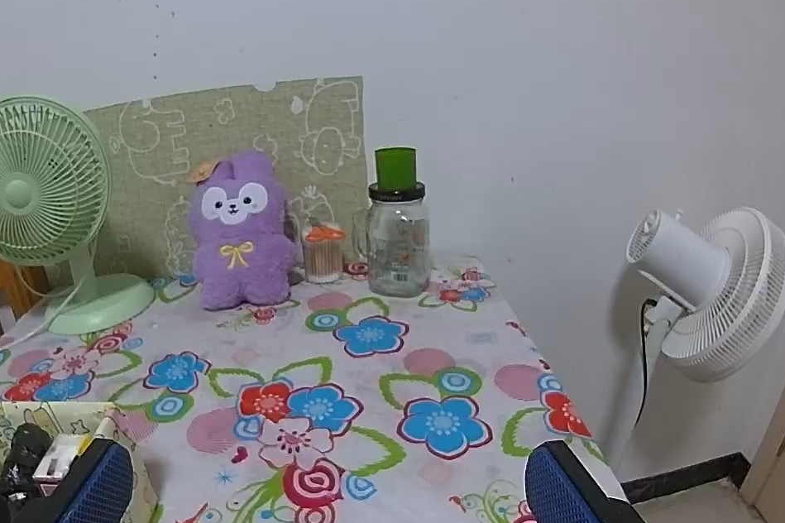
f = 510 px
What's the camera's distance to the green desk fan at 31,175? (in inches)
20.0 inches
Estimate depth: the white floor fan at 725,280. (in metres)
0.585 metres
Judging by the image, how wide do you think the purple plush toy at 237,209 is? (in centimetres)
12.4 centimetres
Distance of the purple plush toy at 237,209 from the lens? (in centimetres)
66.4 centimetres
